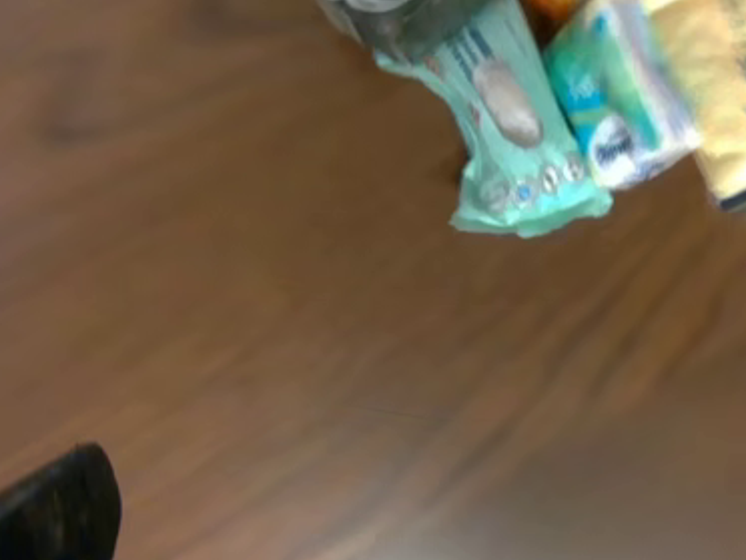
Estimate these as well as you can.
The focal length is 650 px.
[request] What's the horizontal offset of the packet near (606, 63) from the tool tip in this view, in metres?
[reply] 0.068 m to the right
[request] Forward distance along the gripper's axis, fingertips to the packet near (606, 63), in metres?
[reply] About 0.198 m
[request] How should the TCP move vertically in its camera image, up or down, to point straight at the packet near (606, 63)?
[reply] Up
